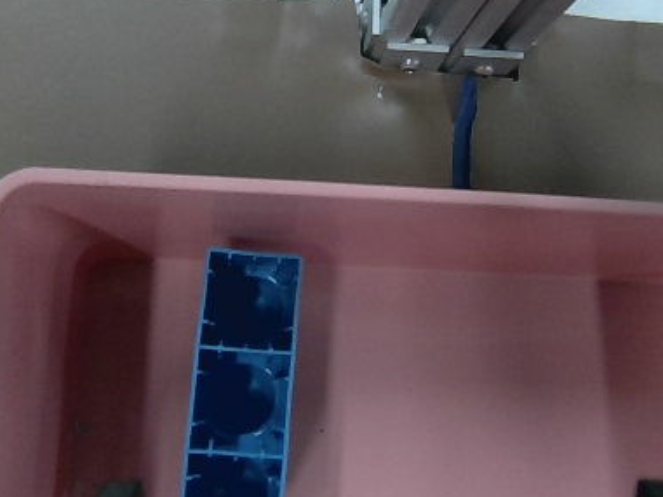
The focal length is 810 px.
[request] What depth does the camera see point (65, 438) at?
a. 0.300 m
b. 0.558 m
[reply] a
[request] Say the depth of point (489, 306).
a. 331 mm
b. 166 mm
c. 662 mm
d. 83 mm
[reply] a
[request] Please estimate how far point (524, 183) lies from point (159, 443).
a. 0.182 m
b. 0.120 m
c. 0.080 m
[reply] a
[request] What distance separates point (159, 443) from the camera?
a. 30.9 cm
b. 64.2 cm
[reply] a
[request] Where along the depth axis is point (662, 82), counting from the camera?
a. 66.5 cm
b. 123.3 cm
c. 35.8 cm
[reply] c
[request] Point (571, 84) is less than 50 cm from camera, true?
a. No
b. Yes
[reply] b
